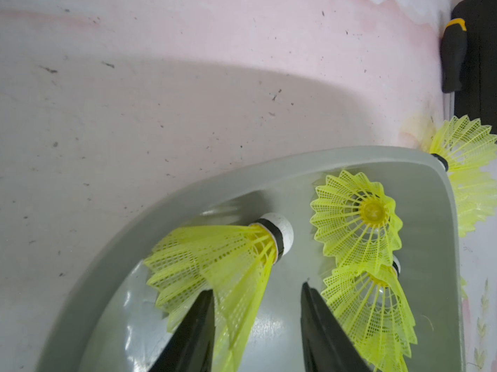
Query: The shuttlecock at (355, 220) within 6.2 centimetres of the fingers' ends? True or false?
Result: False
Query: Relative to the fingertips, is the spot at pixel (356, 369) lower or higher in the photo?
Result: Lower
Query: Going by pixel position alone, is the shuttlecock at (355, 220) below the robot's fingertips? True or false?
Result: False
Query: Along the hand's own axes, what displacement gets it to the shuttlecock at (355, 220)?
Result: 7.2 centimetres to the right, 2.2 centimetres down, 7.8 centimetres forward
